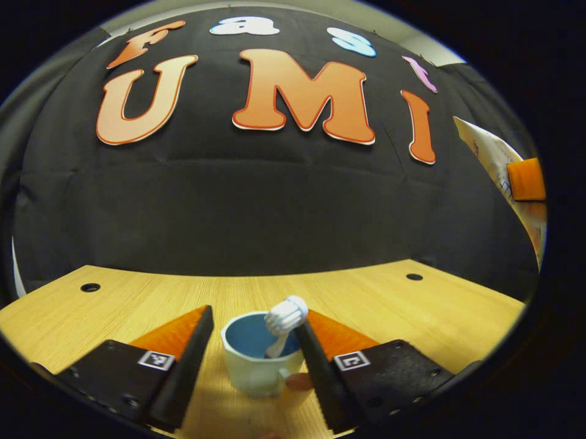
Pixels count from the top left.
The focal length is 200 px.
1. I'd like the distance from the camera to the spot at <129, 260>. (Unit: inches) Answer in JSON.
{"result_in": 15.5}
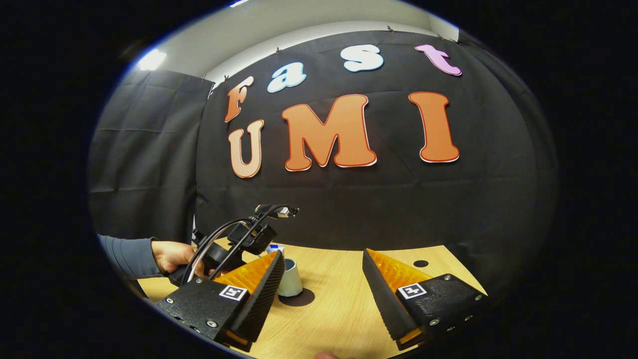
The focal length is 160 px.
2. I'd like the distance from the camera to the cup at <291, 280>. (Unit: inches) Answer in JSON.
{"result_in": 12.3}
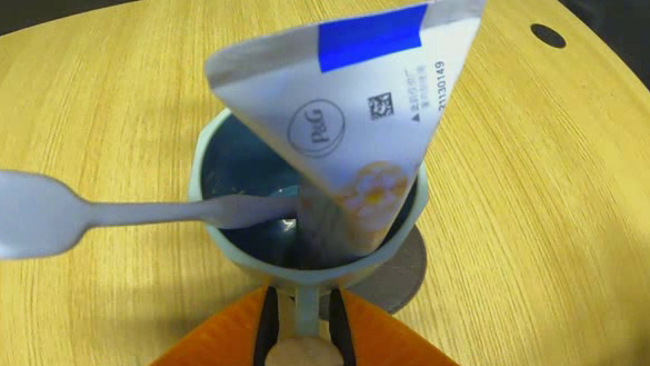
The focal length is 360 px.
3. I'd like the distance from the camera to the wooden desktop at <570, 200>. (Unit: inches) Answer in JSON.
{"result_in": 11.1}
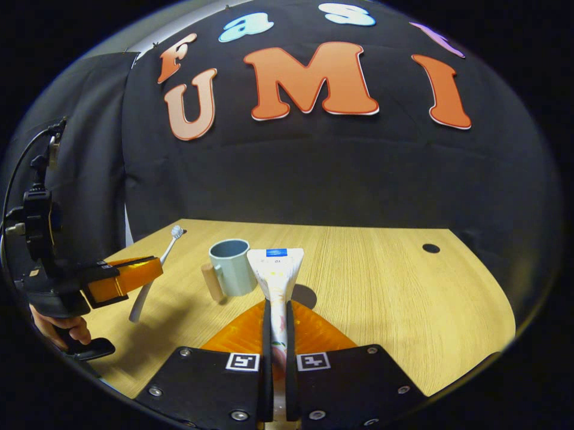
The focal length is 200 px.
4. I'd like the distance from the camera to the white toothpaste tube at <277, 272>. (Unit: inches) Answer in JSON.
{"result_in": 5.8}
